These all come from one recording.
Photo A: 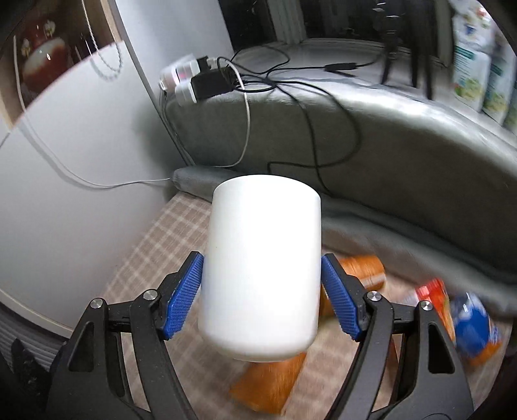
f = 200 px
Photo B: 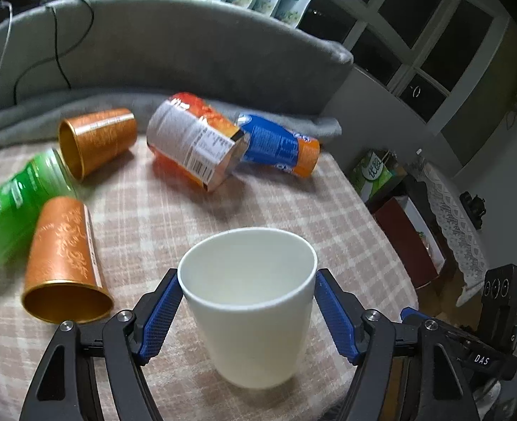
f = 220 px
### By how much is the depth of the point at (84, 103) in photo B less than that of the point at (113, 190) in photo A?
0.167m

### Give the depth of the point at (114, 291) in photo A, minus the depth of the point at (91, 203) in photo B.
0.128m

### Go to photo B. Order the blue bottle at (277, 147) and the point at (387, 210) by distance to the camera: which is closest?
the blue bottle at (277, 147)

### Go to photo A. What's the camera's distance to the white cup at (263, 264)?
0.086m

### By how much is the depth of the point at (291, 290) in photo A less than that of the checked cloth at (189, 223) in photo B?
0.130m

